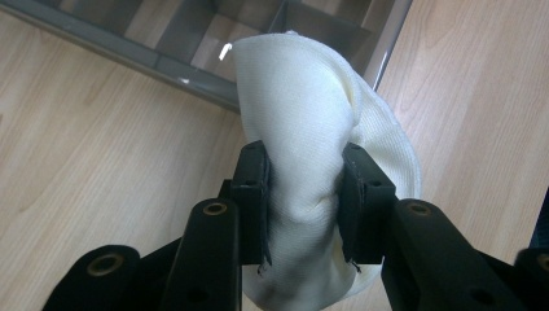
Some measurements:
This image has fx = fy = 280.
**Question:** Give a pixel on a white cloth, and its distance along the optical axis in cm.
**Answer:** [317, 148], 8.8 centimeters

